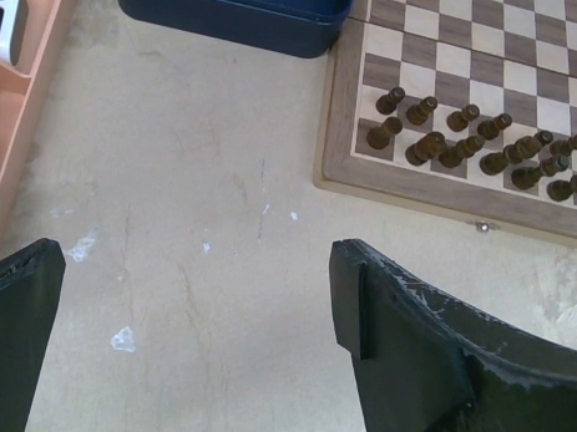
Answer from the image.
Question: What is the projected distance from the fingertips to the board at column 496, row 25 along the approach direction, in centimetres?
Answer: About 32.2cm.

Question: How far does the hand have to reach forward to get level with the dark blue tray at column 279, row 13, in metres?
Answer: 0.273m forward.

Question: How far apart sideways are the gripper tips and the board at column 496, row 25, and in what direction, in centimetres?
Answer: 24.2cm right or so.

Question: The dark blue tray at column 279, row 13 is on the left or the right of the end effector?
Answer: Right for the dark blue tray at column 279, row 13.

